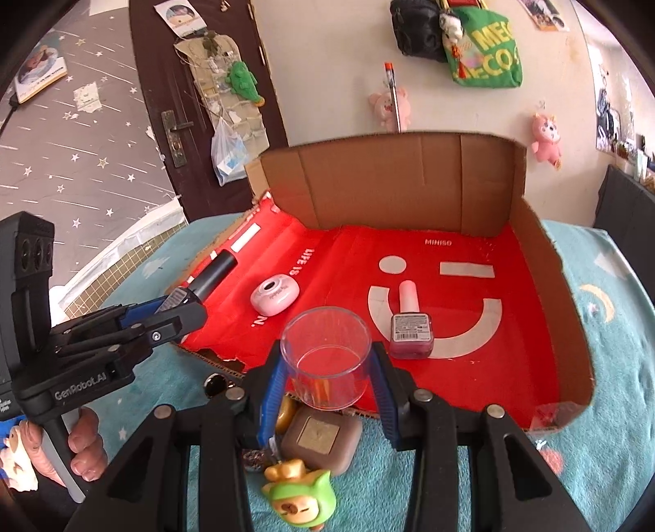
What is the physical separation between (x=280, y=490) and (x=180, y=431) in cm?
8.5

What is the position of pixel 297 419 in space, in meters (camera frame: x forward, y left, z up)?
(0.157, 0.021, -0.095)

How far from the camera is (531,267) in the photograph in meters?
0.186

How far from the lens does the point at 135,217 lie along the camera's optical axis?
659 millimetres

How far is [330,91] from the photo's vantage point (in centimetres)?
103.6

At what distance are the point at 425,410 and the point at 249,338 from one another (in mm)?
207

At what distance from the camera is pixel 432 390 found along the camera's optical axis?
0.538ft

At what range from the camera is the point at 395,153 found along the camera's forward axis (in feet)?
0.883

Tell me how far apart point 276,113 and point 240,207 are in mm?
631

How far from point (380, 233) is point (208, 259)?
23.0 cm

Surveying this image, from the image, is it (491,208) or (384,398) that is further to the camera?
(491,208)

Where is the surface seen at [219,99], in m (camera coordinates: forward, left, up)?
(0.830, 0.493, 0.841)

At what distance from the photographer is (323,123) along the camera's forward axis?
3.899ft

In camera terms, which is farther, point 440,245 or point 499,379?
point 440,245

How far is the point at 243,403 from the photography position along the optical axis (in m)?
0.074

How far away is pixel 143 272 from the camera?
45.1 centimetres

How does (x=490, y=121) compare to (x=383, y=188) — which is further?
(x=490, y=121)

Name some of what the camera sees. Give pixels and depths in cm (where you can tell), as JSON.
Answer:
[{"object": "clear glass cup", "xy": [328, 352]}, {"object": "pink nail polish bottle", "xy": [409, 327], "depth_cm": 18.8}, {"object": "brown square case", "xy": [319, 442], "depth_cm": 14.0}, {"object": "pink round compact", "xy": [274, 299], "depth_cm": 24.8}]
